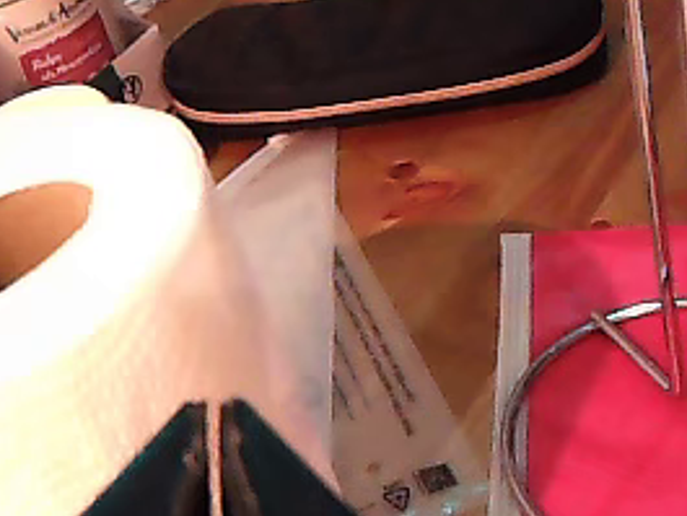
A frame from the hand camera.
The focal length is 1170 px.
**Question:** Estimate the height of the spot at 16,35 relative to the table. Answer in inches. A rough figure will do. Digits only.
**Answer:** 4

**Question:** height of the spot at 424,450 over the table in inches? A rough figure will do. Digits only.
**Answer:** 0

